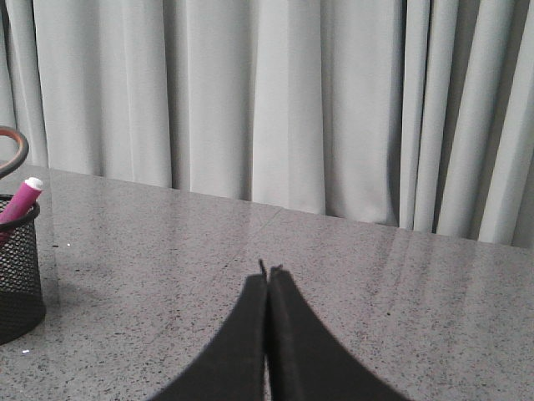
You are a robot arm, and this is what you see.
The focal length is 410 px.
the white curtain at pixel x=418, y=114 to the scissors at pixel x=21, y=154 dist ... 49.0 cm
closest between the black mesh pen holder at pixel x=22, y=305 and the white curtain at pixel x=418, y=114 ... the black mesh pen holder
